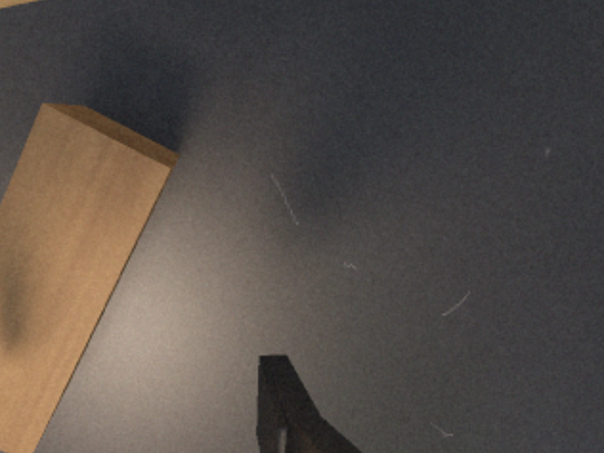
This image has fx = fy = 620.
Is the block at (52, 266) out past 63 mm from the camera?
yes

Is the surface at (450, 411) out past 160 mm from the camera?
yes

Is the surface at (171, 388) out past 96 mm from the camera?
yes

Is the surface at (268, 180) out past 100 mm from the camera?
yes

